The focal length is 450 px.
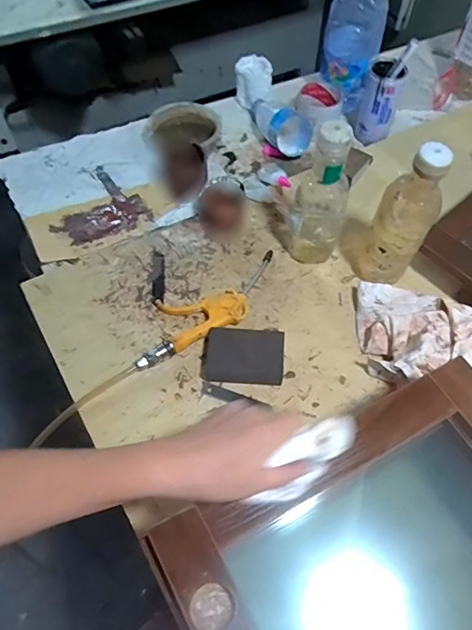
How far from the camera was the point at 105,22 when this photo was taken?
1.139 meters

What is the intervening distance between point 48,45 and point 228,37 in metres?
0.838

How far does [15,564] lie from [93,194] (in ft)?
3.467

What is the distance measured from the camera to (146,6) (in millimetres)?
1161

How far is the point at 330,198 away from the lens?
1.972 ft

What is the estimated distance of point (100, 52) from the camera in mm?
1232

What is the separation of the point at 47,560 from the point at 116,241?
39.53 inches

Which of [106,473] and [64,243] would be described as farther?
[64,243]

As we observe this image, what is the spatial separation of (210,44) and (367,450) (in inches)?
66.19

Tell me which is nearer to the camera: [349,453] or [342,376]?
[349,453]

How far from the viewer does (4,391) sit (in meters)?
1.632

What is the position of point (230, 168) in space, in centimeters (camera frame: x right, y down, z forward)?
(-0.7, -25.2, 83.4)

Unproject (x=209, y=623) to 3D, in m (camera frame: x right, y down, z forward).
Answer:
(-0.021, 0.241, 0.319)

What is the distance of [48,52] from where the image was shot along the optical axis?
111.4 cm

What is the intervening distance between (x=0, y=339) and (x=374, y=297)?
5.018ft

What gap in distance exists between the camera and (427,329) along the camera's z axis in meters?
0.573

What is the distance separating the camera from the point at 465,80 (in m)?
0.946

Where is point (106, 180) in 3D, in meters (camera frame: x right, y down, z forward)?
(-0.218, -0.222, 0.811)

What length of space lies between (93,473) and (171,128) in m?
0.709

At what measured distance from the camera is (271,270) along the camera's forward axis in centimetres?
68.5

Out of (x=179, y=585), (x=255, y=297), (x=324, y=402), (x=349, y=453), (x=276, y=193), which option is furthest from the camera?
(x=276, y=193)

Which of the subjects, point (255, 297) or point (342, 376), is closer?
point (342, 376)

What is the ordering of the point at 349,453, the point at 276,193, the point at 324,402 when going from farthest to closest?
1. the point at 276,193
2. the point at 324,402
3. the point at 349,453
